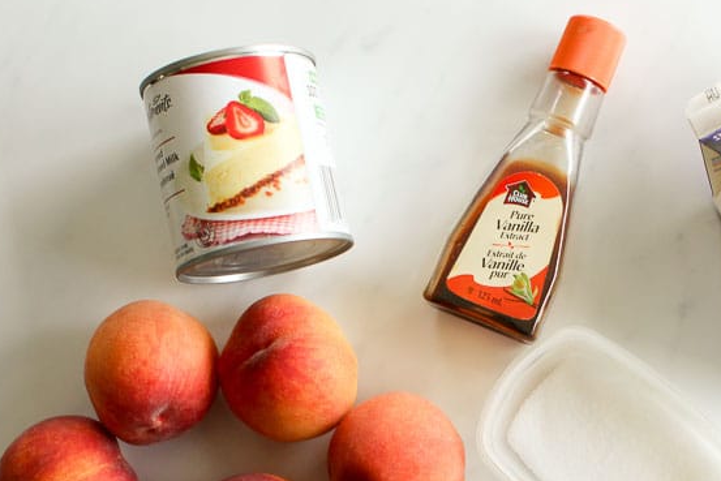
### Please, the length of the vanilla extract bottle in inches? Answer in JSON.
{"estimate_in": 5.6}

### Camera-to-clear plastic container range in inches? Answer in JSON.
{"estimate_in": 20.2}

### I want to know how far the red blushed peach located at (394, 468) is from the camera. [inches] Answer in JSON.
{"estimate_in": 18.0}

### Any idea how wide the metal can is in inches? Answer in JSON.
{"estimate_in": 2.7}

